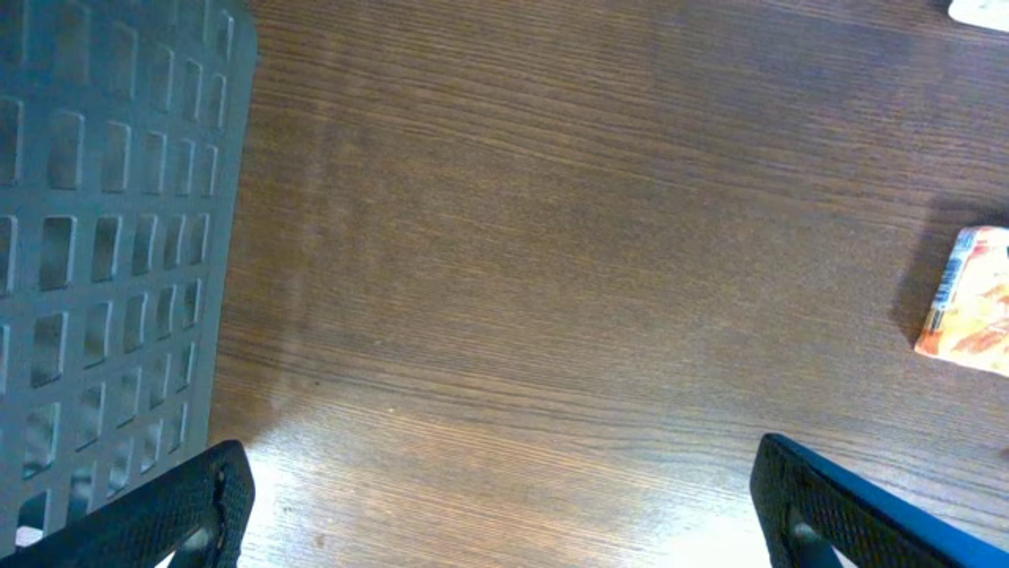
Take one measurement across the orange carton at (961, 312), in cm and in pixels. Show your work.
Actual size ≈ 7.6 cm
Endpoints: (961, 231), (961, 365)
Size in the image = 365 − 231 = 134 px
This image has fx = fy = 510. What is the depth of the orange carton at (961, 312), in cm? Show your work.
Distance from the camera = focal length × actual size ÷ size in the image = 510 × 7.6 ÷ 134 = 28.9 cm
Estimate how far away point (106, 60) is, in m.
0.196
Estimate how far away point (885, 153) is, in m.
0.295
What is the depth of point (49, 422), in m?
0.199
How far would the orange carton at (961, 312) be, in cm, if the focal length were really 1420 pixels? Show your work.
Distance from the camera = focal length × actual size ÷ size in the image = 1420 × 7.6 ÷ 134 = 80.5 cm
